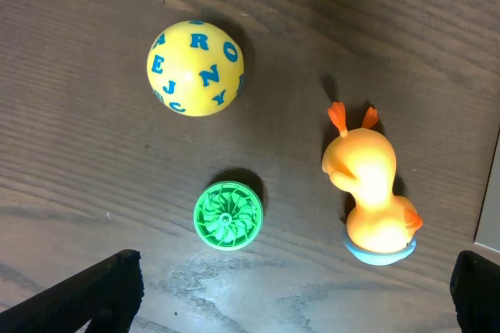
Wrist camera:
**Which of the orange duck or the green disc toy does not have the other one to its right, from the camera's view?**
the orange duck

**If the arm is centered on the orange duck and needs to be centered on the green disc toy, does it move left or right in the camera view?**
left

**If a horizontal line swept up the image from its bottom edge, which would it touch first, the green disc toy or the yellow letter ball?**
the green disc toy

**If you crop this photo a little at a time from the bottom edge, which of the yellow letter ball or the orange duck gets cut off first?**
the orange duck

